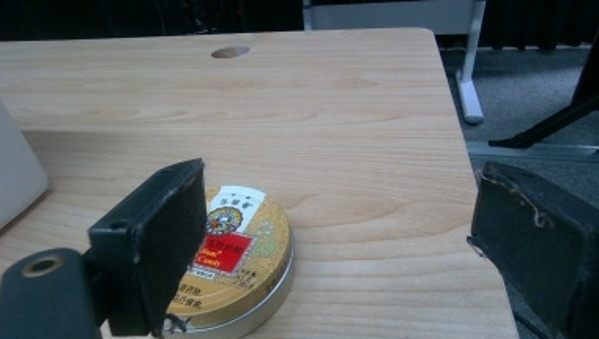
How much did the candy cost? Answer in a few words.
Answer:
Can't tell from the photo.
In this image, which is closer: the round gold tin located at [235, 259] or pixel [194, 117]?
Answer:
The round gold tin located at [235, 259].
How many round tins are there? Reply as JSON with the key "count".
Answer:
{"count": 1}
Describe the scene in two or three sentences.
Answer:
A pale wood-grain table fills most of the view, with a round gold tin on it near the left jaw of a black gripper. Part of a whitish object shows at the left edge, and there is a hole near the table's far edge. Beyond the table are a grey floor, a white metal leg and a dark background.
